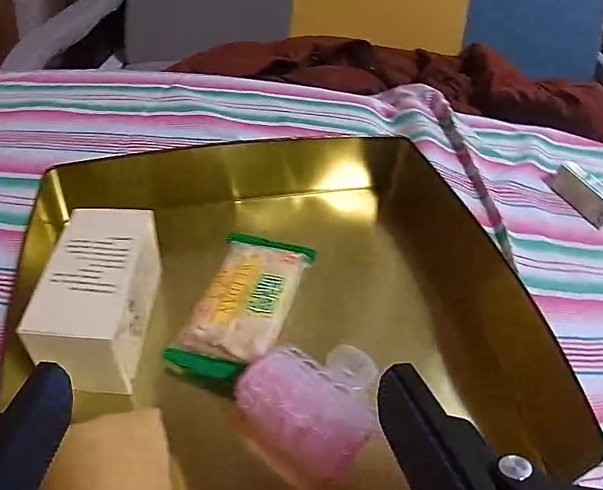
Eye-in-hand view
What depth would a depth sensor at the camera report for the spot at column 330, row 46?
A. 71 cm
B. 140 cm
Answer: A
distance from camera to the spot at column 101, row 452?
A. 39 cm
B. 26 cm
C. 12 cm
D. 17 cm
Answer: D
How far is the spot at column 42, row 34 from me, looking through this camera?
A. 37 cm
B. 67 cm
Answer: B
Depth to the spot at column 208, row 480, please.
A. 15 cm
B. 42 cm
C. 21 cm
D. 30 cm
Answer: C
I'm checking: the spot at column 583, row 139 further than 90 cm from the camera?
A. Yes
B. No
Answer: B
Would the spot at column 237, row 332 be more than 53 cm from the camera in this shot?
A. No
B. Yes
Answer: A
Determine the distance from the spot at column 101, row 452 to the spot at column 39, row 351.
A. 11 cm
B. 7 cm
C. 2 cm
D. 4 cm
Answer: B
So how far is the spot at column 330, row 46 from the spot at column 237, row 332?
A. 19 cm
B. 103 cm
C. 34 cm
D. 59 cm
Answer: D
